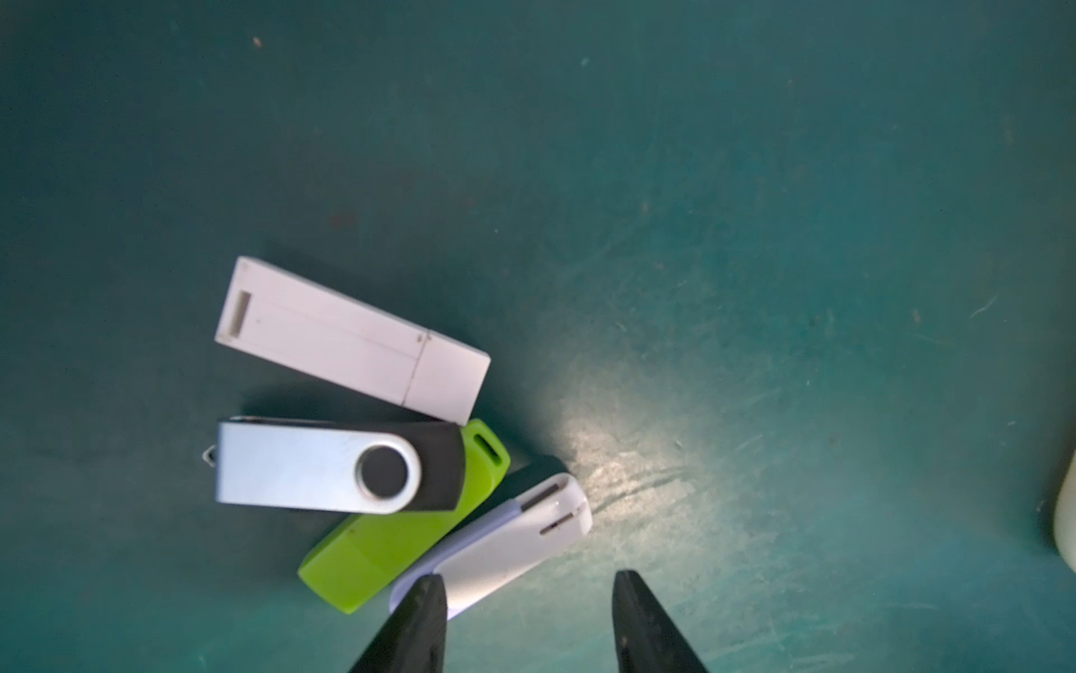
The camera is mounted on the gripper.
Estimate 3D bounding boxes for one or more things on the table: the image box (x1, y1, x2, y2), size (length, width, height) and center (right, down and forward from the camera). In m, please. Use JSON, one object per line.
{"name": "white plastic object", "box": [215, 417, 422, 514], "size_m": [0.042, 0.017, 0.016], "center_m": [-0.049, 0.025, 0.086]}

